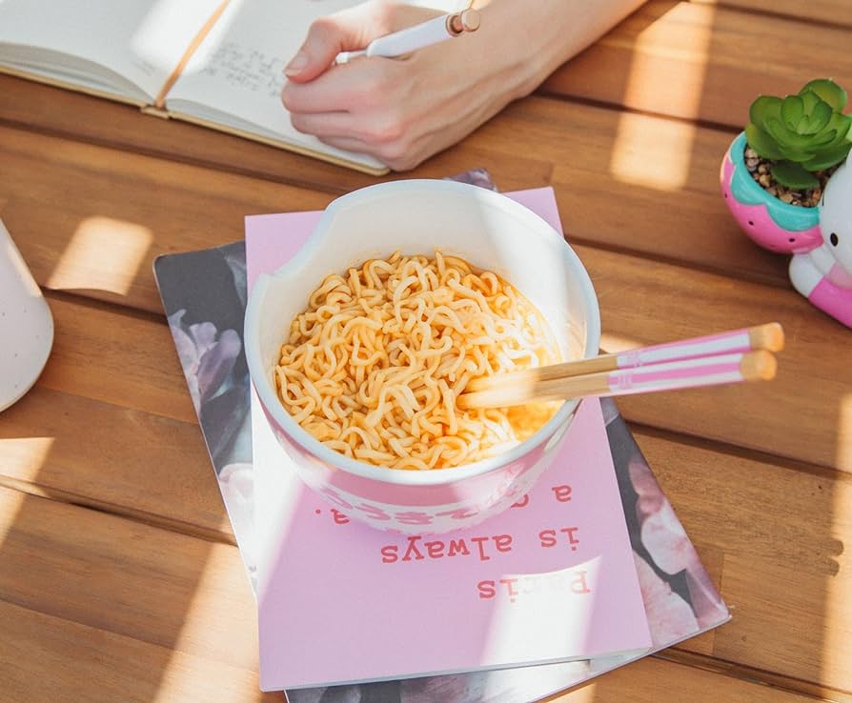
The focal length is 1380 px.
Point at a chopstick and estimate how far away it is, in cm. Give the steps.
Location: (639, 369)
Opposite edges: (456, 400), (782, 346)
Apparent size = √((782 − 456)² + (400 − 346)²) = 330 px
True size ≈ 11.4 cm
Distance from the camera = focal length × true size / apparent size = 1380 × 11.4 / 330 = 47.7 cm
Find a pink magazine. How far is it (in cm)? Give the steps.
Location: (440, 577)
Opposite edges: (257, 512), (642, 608)
Apparent size = √((642 − 257)² + (608 − 512)²) = 397 px
True size ≈ 16.6 cm
Distance from the camera = focal length × true size / apparent size = 1380 × 16.6 / 397 = 57.7 cm
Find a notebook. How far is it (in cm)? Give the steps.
Location: (231, 456)
Opposite edges: (154, 271), (674, 642)
Apparent size = √((674 − 154)² + (642 − 271)²) = 639 px
True size ≈ 28.0 cm
Distance from the camera = focal length × true size / apparent size = 1380 × 28.0 / 639 = 60.5 cm
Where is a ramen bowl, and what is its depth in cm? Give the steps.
Location: (422, 234)
Opposite edges: (382, 529), (459, 183)
Apparent size = √((459 − 382)² + (529 − 183)²) = 354 px
True size ≈ 14.7 cm
Distance from the camera = focal length × true size / apparent size = 1380 × 14.7 / 354 = 57.3 cm
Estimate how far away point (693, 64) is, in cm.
75.4
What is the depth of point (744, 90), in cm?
74.0
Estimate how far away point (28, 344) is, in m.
0.61
